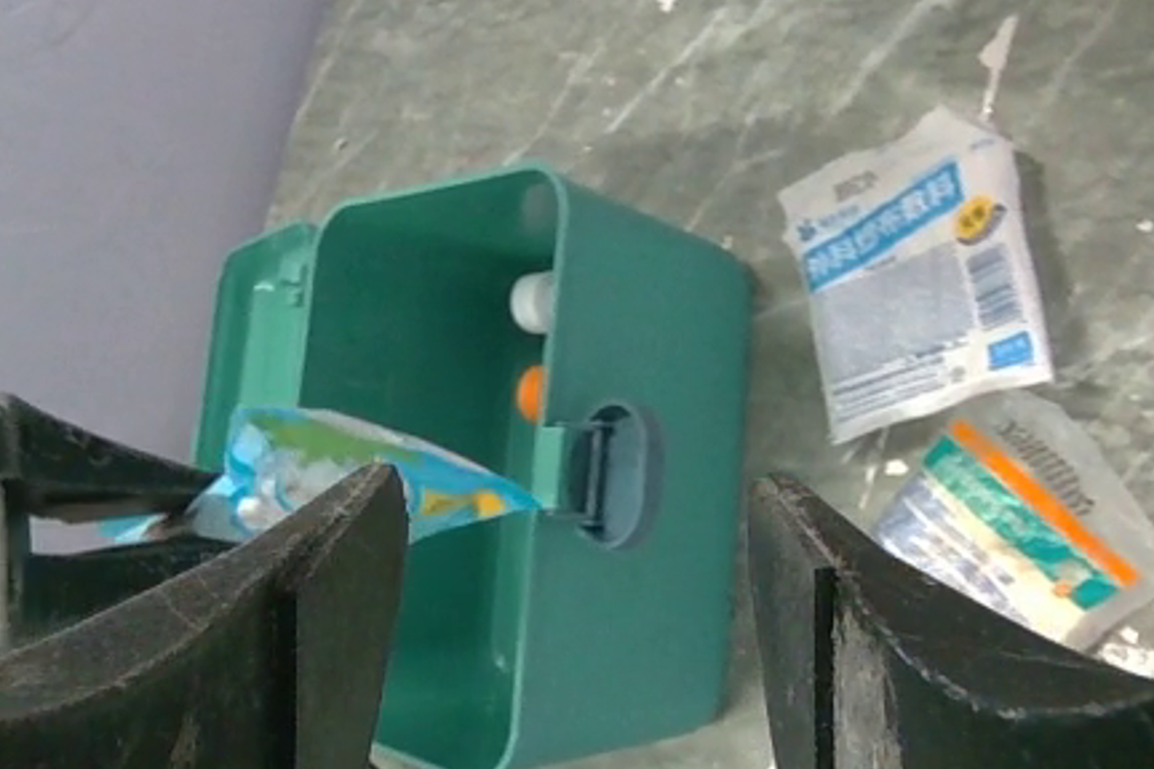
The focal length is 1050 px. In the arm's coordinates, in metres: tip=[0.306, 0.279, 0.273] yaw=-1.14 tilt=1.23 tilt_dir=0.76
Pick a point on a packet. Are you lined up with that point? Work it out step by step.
Packet: pixel (906, 238)
Going straight down, the gripper lands at: (1134, 543)
Error right in the image ≈ -0.067 m
Error up in the image ≈ 0.113 m
Image right, in the arm's axes = (cos(yaw), sin(yaw)) = (cos(-1.14), sin(-1.14)) = (0.418, -0.909)
Image up, in the arm's axes = (-sin(yaw), cos(yaw)) = (0.909, 0.418)
Move = error right × image right + error up × image up = -0.067 × (0.418, -0.909) + 0.113 × (0.909, 0.418) = (0.075, 0.108) m
Goal = tip + move = (0.306, 0.279) + (0.075, 0.108) = (0.381, 0.387) m
Length of the move = √(0.075² + 0.108²) = 0.131 m
Lined up (within 0.02 m)? 0.131 ≥ 0.02, so no
